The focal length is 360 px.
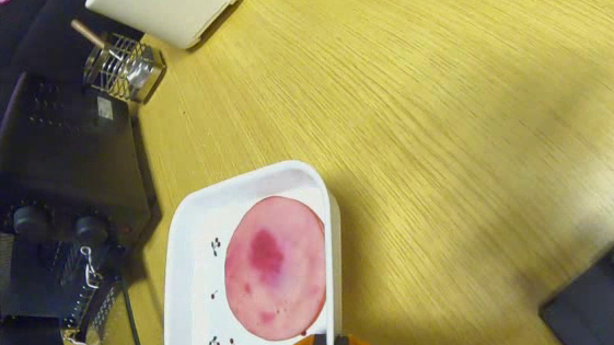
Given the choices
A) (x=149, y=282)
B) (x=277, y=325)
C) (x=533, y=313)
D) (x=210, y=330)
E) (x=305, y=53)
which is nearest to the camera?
(x=533, y=313)

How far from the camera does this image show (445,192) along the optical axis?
0.601ft

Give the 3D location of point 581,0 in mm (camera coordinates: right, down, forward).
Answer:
(161, -125, 144)

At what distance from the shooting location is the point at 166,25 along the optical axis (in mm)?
355

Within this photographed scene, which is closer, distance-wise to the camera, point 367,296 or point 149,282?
point 367,296

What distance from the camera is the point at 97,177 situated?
317mm

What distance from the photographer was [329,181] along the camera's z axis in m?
0.23

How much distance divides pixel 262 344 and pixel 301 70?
0.23 meters

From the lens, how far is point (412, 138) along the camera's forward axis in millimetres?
204

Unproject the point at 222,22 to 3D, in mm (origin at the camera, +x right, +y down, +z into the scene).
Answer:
(-101, -202, 380)

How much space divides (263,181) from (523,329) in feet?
0.55

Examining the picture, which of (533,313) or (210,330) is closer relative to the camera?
(533,313)

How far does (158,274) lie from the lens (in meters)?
0.35

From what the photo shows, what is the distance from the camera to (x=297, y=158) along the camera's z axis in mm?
256

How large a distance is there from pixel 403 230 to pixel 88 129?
36.5 centimetres

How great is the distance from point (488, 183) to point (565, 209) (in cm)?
4.4

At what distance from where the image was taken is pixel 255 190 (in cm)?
21.3
